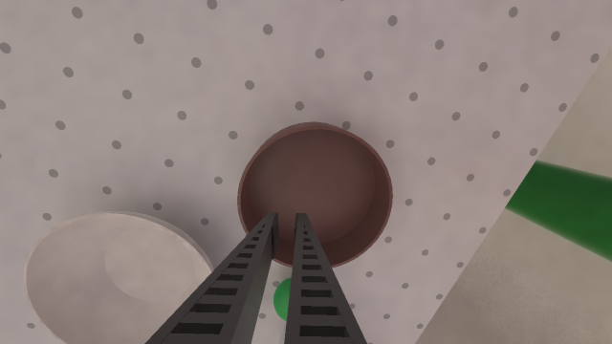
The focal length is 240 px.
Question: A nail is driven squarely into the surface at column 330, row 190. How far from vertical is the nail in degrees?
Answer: 0

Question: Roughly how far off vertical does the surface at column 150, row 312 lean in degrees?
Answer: 52

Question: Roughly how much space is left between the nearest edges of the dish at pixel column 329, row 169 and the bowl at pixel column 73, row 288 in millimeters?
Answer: 40

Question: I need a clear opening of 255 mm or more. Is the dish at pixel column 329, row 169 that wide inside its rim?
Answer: No

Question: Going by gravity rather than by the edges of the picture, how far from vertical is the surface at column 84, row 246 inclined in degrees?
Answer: 49

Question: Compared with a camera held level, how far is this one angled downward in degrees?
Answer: 74

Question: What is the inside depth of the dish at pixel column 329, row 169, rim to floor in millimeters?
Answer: 36

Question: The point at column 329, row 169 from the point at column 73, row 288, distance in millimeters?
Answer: 260

